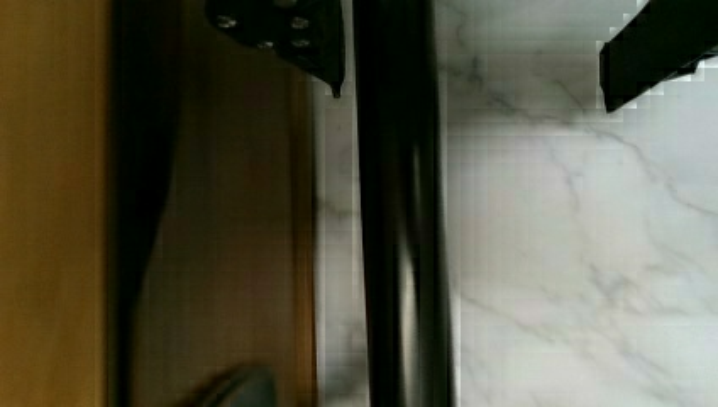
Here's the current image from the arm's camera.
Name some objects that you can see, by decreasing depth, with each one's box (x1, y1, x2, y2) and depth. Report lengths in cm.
brown wooden drawer: [0, 0, 315, 407], 15.8 cm
black cabinet handle: [207, 0, 456, 407], 12.5 cm

